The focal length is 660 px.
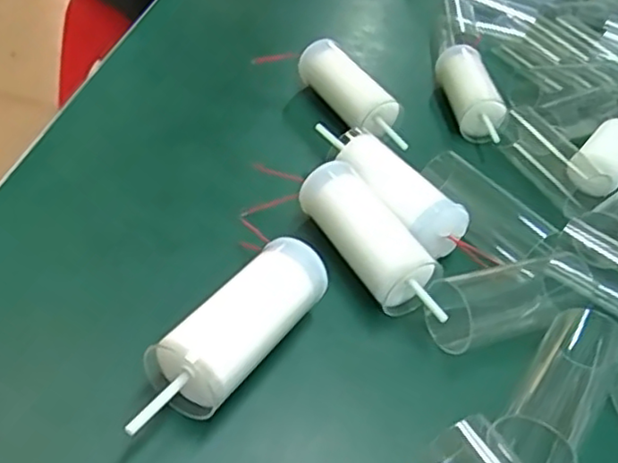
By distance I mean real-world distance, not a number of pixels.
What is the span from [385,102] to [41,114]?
1.40 meters

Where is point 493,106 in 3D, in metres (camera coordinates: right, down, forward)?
(0.077, -0.052, 0.274)

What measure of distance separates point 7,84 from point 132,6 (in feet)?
2.85

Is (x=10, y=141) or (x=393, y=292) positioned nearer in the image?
(x=393, y=292)

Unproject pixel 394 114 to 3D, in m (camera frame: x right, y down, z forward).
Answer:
(0.034, -0.046, 0.261)

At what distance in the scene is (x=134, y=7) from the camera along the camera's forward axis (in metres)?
0.95

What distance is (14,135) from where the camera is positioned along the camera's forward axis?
1.43m

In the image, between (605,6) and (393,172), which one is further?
(605,6)

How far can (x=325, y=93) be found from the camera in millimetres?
276

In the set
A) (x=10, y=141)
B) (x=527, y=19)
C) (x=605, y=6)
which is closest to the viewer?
(x=527, y=19)

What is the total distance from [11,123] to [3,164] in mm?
115

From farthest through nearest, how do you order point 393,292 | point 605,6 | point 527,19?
point 605,6 > point 527,19 > point 393,292

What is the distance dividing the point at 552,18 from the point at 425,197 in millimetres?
209

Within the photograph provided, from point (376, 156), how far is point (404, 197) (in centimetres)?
2.3

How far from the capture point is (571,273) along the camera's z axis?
22.1cm

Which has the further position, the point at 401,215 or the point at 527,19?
the point at 527,19

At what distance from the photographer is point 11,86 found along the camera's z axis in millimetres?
1647

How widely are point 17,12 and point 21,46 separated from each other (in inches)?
9.13

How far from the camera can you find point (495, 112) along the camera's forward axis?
0.28 m

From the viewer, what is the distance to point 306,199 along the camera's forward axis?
0.701ft

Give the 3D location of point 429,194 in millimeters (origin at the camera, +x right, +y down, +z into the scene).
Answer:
(39, -12, 214)

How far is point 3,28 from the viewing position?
1896 millimetres

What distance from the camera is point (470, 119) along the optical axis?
282 millimetres
